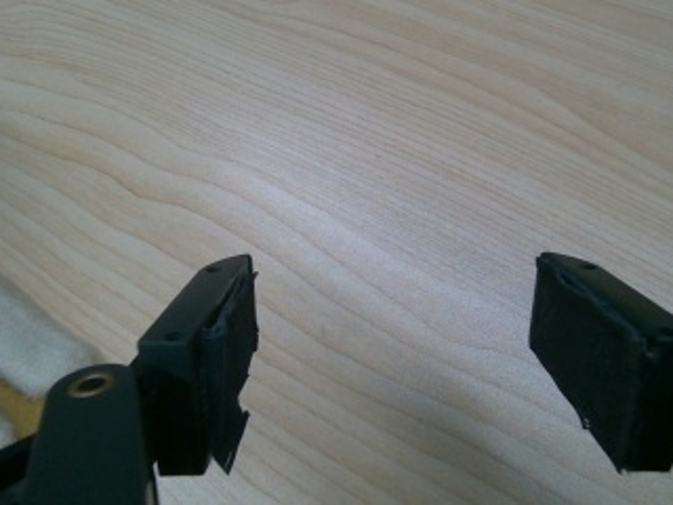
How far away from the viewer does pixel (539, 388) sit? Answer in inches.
5.3 inches.
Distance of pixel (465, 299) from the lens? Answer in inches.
5.9 inches.
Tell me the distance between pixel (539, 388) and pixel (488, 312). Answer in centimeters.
2.7 centimeters.
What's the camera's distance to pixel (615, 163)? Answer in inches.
6.6 inches.
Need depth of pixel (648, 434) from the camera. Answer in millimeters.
66 millimeters.
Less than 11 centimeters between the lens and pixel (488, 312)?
No.
